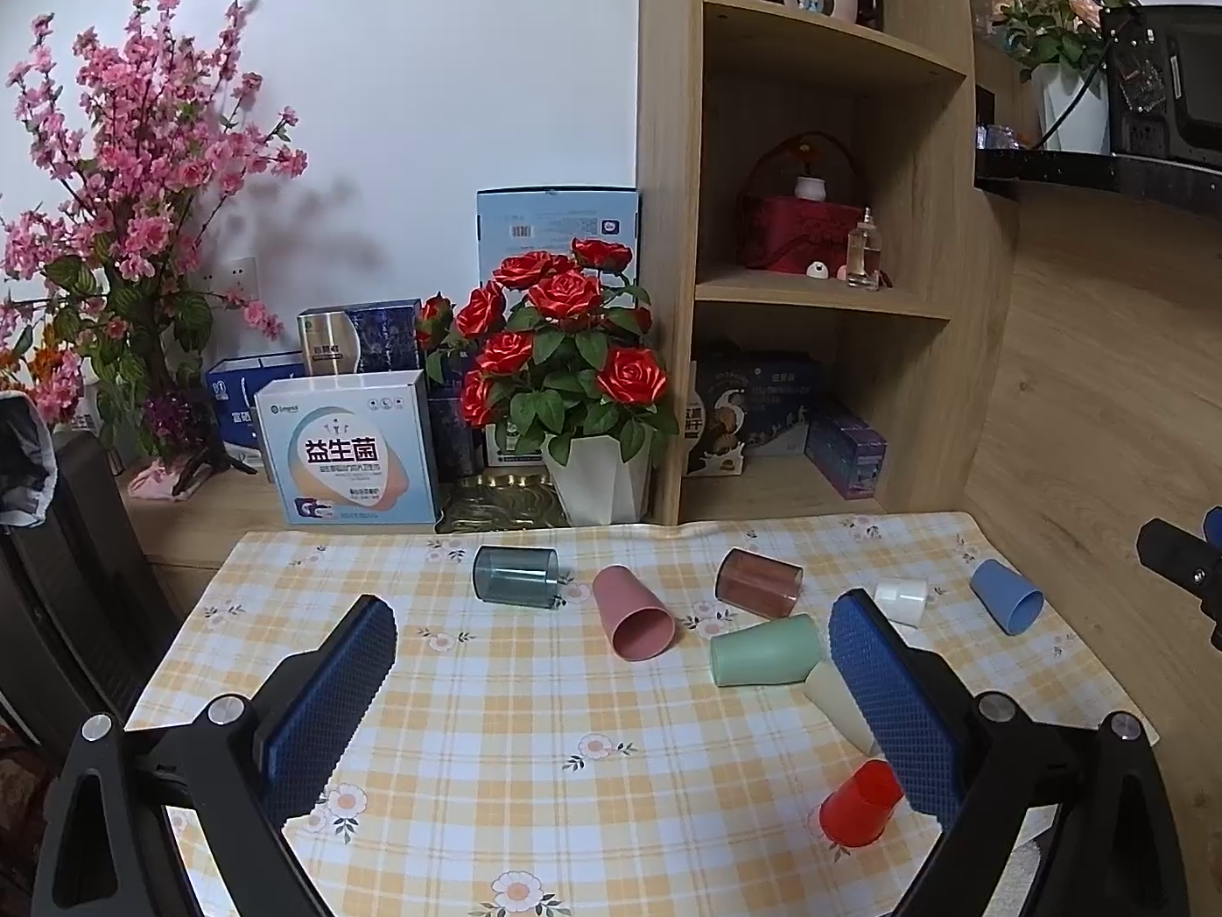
Can you see whether the pink cup near column 649, row 631 or the flower vase near column 600, row 489 is farther from the camera?
The flower vase
Guess how far the small white cup near column 902, row 600 is from the lens.
0.564 meters
Width of the pink cup near column 649, row 631 please.
0.064 meters
